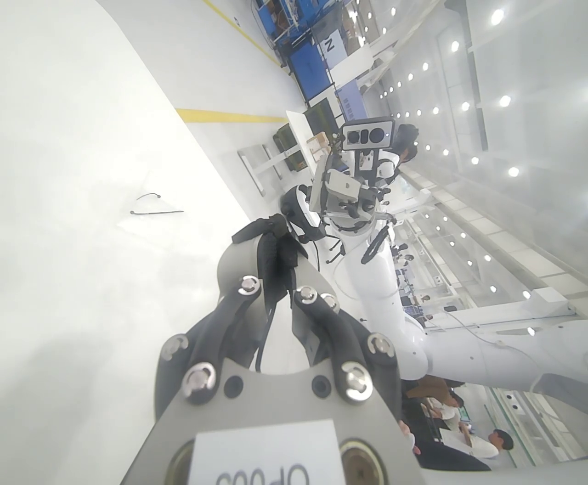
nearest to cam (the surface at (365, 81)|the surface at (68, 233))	The surface at (68, 233).
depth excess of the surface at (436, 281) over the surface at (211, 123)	312 cm.
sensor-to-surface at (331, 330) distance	7 cm.
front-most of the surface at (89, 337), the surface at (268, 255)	The surface at (268, 255).
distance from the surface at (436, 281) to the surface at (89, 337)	615 cm.
